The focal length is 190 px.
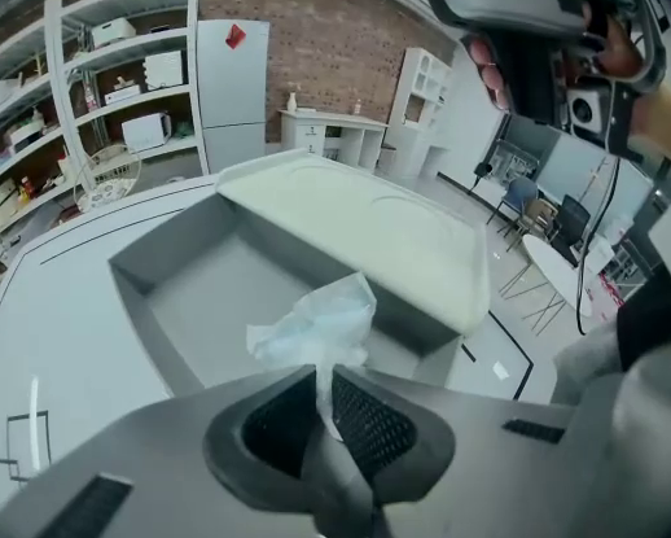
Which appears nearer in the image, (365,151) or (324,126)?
(324,126)

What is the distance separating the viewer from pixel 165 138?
3.426ft

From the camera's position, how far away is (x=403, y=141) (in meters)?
2.516

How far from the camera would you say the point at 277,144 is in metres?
2.082

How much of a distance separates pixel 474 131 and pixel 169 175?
166.11 inches

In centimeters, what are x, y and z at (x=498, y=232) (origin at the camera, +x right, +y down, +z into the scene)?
(217.1, -48.6, 219.1)

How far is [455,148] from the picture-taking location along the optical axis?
2.756 metres

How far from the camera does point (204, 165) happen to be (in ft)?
4.237

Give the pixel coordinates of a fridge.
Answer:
(229,88)

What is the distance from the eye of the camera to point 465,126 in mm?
2459

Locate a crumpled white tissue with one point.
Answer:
(315, 323)

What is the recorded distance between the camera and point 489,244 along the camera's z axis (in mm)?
1940

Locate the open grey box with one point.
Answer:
(196, 288)

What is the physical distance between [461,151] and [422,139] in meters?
0.881

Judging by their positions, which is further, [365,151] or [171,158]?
[365,151]

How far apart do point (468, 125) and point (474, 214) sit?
1.565m

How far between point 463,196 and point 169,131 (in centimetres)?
388.7

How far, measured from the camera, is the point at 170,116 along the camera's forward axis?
1147 mm

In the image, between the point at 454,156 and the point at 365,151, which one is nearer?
the point at 365,151

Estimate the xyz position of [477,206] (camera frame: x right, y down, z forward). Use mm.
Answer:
(2222, -971, 2641)
